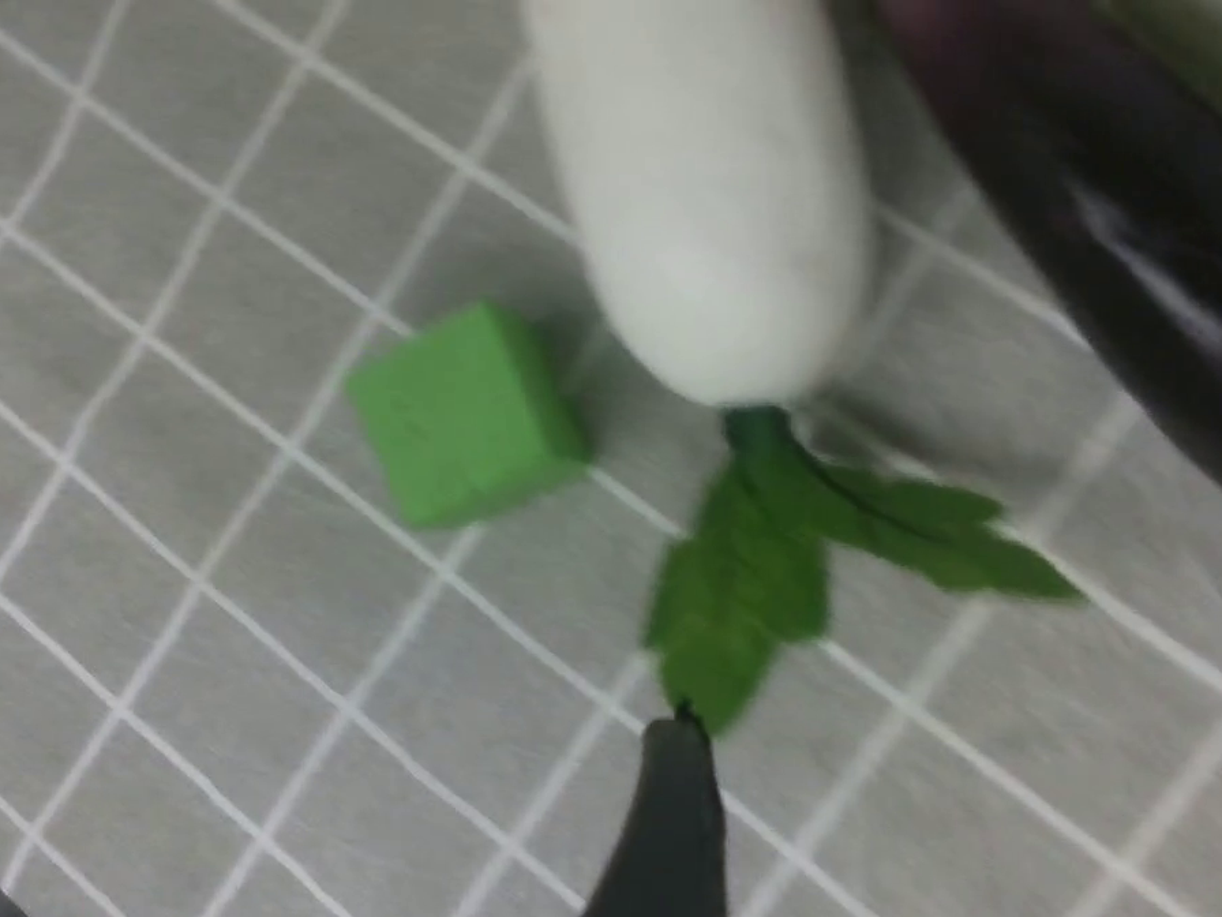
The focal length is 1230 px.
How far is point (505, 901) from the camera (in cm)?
27.7
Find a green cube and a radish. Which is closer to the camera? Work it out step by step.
Green cube: at (469, 425), depth ≈ 24.7 cm
Radish: at (693, 90), depth ≈ 21.9 cm
Compare the depths: 21.9 < 24.7
Answer: radish
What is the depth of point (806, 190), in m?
0.221
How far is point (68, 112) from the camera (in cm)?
31.9
